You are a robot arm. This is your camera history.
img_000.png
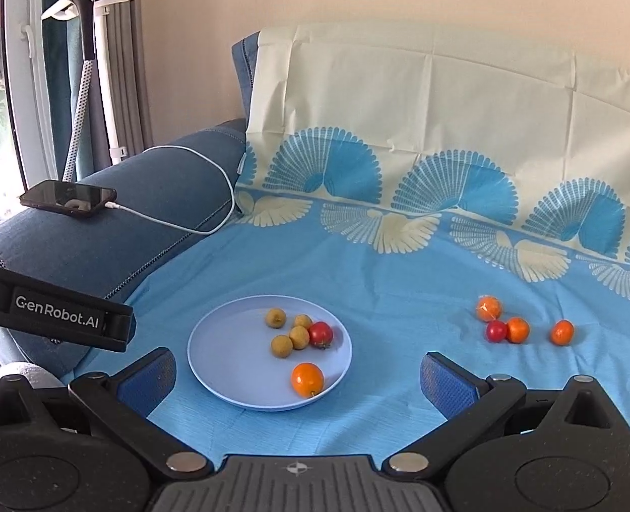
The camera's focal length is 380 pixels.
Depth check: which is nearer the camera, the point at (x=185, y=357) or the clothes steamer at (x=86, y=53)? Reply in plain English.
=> It's the point at (x=185, y=357).
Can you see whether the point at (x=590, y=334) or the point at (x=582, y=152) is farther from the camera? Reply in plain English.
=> The farther one is the point at (x=582, y=152).
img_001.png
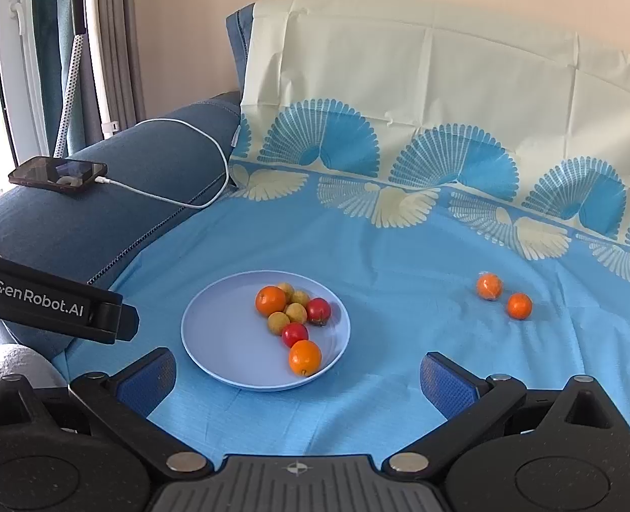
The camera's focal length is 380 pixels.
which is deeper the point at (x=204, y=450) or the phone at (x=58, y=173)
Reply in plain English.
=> That would be the phone at (x=58, y=173).
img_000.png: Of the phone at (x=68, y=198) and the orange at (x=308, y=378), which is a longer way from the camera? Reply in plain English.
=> That's the phone.
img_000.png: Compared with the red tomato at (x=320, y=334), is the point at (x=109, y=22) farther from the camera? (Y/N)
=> Y
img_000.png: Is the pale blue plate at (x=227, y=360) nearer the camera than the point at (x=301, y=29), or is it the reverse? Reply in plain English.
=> The pale blue plate at (x=227, y=360) is closer.
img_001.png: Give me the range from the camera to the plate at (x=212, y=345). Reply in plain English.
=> Depth: 412mm.
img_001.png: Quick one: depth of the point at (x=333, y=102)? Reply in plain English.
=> Roughly 736mm from the viewpoint.
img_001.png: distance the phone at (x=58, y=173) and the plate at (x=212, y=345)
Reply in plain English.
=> Estimated: 326mm.
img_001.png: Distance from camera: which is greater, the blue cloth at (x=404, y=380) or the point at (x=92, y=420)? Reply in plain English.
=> I'd go with the blue cloth at (x=404, y=380).
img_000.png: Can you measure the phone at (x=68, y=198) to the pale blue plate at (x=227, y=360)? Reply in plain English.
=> It's about 323mm.
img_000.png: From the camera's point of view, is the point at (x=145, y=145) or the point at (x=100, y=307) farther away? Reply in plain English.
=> Farther: the point at (x=145, y=145)
